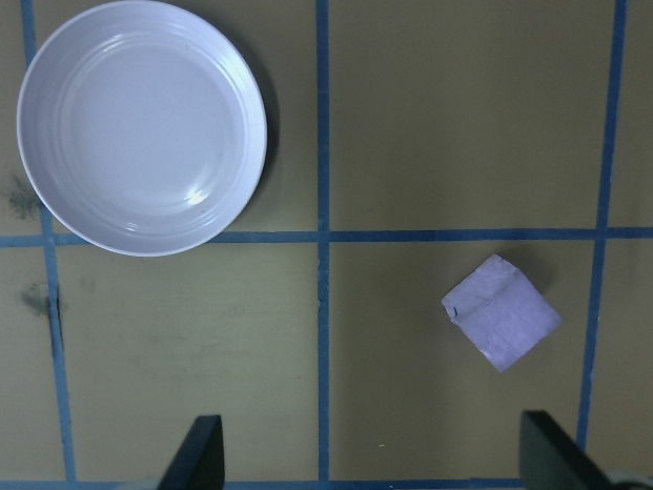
(1) What's the distance to pixel [483, 218] from the camera position?
Solution: About 0.416m from the camera.
(2) Depth to pixel [392, 372], please.
Solution: About 0.439m.
(3) What's the distance to pixel [118, 386] from the camera position?
Solution: Its depth is about 0.446m.
